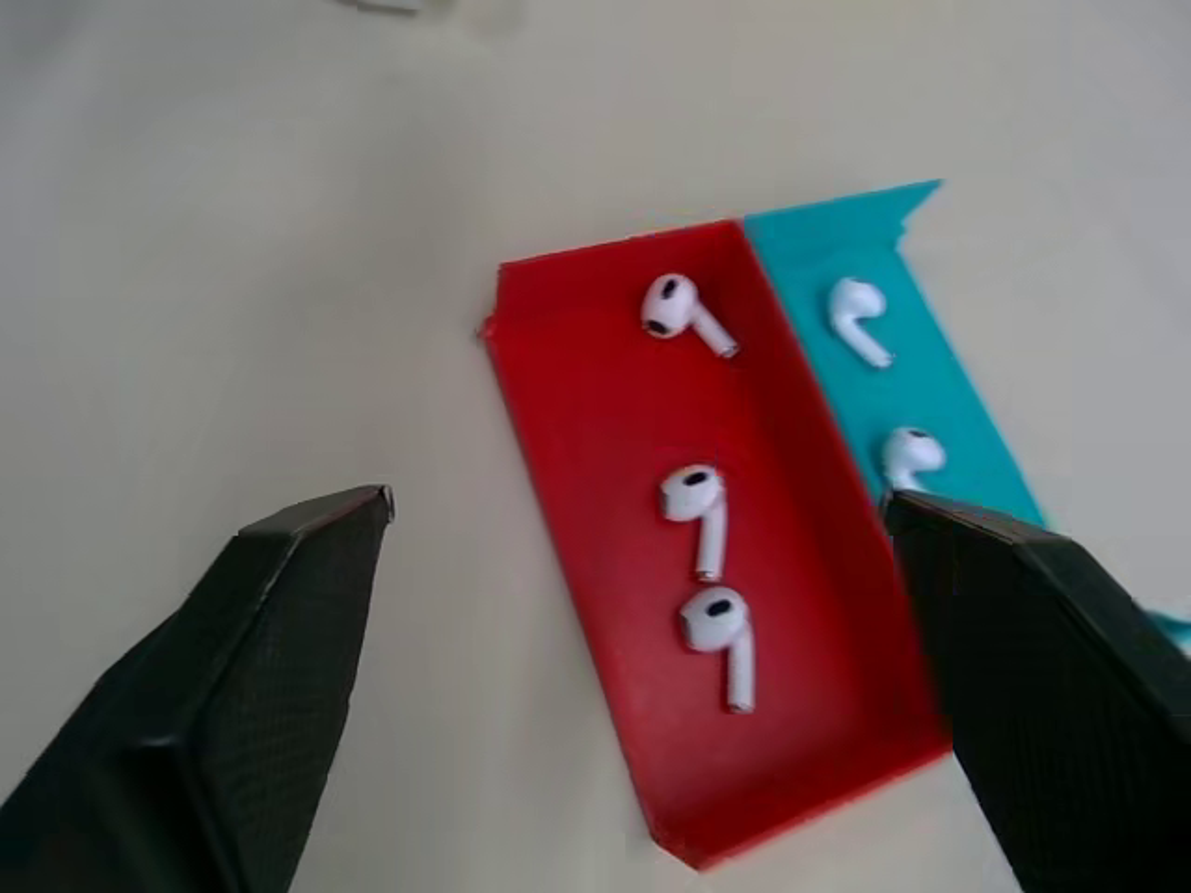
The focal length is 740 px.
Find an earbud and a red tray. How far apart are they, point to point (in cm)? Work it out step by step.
Earbud: pixel (672, 307), depth ≈ 23.6 cm
Red tray: pixel (561, 335), depth ≈ 23.3 cm
Difference across the image ≈ 3.7 cm
Depth difference = 23.6 - 23.3 = 0.3 cm
Distance = √(difference across the image² + depth difference²) = √(3.7² + 0.3²) = 3.7 cm
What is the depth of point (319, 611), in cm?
7.5
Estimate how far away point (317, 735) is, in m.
0.075
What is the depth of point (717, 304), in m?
0.245
